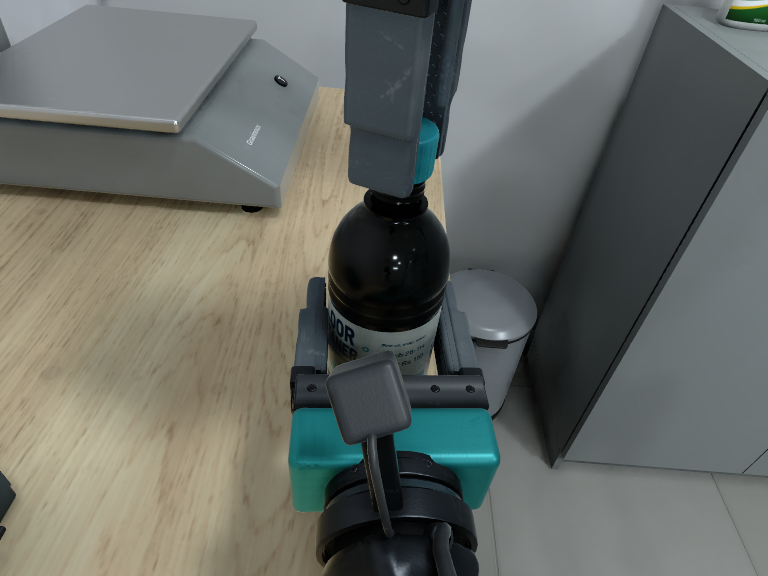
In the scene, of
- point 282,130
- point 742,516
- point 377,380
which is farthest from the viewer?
point 742,516

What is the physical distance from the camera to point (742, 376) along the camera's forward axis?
1050mm

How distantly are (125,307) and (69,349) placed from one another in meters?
0.054

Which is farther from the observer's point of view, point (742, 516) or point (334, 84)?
point (742, 516)

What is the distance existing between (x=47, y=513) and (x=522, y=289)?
44.86 inches

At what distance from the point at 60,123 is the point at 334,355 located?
37.7 cm

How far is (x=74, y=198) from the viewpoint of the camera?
545mm

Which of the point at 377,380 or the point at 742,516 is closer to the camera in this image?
the point at 377,380

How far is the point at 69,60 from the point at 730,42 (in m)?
0.926

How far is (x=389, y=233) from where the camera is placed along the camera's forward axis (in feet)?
0.828

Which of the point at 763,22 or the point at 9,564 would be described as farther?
the point at 763,22

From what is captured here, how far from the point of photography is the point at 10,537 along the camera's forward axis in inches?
11.65

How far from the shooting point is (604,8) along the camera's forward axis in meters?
0.998

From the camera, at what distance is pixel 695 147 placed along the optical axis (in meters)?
0.843

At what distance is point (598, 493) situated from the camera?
1.315 m

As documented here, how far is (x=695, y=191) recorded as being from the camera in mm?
833

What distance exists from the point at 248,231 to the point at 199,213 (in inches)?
2.40

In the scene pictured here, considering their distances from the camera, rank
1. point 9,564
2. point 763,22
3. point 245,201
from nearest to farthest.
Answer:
point 9,564 → point 245,201 → point 763,22

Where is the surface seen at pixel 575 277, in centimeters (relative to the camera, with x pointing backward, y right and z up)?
(-129.9, 47.7, 2.6)

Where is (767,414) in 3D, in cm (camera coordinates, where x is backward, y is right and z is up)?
(-112.9, 83.0, -27.4)

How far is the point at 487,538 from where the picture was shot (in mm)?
1210

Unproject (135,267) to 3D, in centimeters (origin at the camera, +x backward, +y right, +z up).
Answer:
(-47.3, -22.5, 1.9)

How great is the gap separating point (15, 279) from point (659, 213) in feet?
3.126
